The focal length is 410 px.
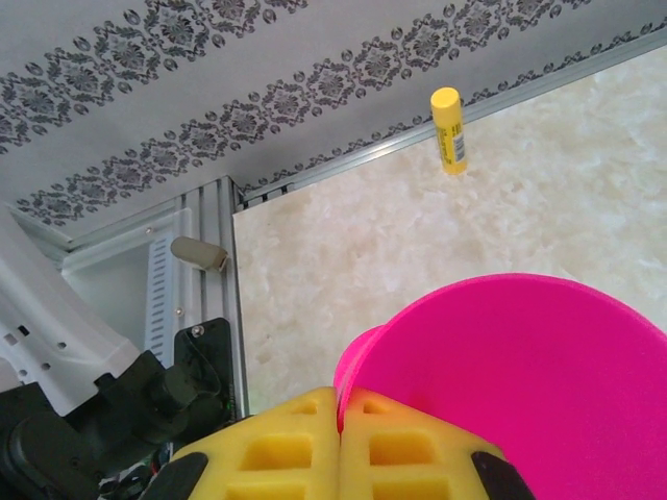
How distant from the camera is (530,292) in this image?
0.326ft

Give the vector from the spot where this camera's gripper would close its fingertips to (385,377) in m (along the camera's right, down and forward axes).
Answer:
(0.013, -0.003, 0.015)

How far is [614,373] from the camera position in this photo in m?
0.101

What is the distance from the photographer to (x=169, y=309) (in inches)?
20.14

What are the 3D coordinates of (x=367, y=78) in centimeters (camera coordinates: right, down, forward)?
(4.1, -21.4, 49.8)

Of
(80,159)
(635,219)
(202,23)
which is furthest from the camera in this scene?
(80,159)

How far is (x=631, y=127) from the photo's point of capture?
1.365 feet

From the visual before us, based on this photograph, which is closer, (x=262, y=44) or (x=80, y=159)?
(x=262, y=44)

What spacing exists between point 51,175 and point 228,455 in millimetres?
595

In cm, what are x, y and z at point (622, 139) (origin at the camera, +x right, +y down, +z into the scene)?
(29.5, -11.8, 41.4)

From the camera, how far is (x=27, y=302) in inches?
11.10

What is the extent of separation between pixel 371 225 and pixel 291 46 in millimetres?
215

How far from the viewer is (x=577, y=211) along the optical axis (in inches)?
15.57

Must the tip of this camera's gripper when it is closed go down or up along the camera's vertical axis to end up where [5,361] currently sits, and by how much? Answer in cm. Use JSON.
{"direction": "down", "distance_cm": 2.3}

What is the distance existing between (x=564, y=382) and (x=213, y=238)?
1.610 feet

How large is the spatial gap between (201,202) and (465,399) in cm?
52.9

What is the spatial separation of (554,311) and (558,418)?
0.033 metres

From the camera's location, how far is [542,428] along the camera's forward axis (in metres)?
0.114

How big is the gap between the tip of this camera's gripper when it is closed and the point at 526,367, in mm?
56

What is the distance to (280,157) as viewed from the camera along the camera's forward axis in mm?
579

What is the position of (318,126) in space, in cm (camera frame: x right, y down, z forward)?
(-2.0, -17.0, 54.6)

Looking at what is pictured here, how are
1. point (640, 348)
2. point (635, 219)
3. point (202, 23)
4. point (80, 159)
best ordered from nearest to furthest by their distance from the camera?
point (640, 348) → point (635, 219) → point (202, 23) → point (80, 159)

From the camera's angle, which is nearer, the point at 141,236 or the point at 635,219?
the point at 635,219

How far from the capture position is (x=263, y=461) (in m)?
0.072

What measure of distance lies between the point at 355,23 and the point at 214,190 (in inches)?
11.41

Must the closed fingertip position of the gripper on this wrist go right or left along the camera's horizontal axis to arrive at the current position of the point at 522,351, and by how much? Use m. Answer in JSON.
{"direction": "right", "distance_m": 0.051}
